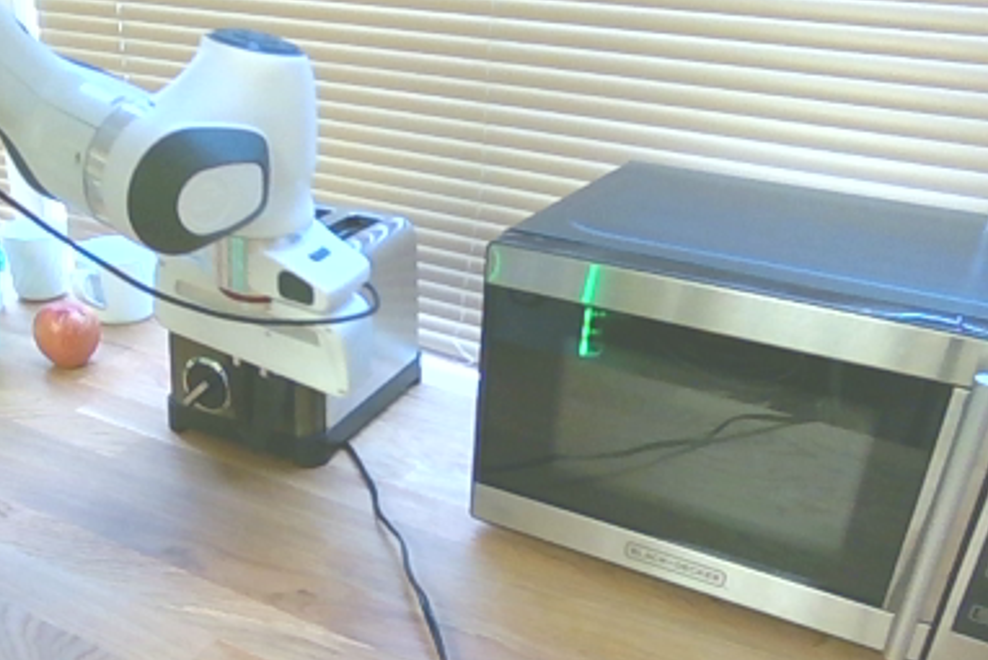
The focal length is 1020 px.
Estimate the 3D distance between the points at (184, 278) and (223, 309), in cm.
4.1
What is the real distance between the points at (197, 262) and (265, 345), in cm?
8.4
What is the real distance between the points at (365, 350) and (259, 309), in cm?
9.1
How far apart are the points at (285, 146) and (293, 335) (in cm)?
14.9
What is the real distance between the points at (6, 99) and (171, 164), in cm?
12.6
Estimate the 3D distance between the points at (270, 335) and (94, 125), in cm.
21.0
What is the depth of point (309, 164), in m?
0.721
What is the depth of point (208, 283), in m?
0.809
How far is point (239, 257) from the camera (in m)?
0.743
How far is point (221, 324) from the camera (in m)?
0.825
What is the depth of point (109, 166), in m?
0.641
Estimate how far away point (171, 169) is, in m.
0.630
